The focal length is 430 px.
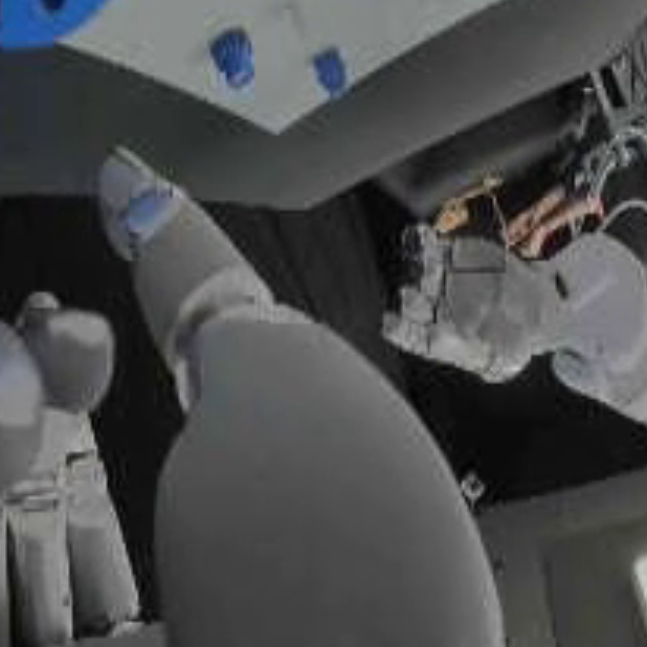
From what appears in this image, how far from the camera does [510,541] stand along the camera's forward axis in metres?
2.69

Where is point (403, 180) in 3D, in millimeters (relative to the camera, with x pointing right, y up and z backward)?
(297, 397, -1533)

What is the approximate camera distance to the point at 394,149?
682mm

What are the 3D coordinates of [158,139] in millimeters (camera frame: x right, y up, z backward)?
(-115, 114, -294)

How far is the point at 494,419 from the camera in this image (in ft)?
10.42

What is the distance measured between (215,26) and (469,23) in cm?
24.9

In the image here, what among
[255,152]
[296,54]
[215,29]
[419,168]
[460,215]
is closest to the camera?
[215,29]

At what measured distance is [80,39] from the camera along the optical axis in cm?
15.2

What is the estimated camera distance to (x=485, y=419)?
3163 millimetres

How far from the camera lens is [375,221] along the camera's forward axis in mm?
2987

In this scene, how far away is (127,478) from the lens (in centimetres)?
59.5

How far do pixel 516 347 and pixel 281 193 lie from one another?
39.6 centimetres

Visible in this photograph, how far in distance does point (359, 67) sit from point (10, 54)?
258 mm

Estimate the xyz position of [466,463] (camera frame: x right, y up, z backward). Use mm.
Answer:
(1132, -800, -3245)

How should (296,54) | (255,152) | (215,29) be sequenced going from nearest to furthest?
(215,29)
(296,54)
(255,152)

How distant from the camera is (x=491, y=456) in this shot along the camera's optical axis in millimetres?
3178

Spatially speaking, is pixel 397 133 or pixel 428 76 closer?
pixel 428 76

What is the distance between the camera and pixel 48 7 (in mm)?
106

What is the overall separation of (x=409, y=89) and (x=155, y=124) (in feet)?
0.95

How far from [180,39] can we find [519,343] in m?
0.30

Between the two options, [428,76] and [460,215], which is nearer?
[428,76]

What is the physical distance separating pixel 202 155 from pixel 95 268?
1.168 feet
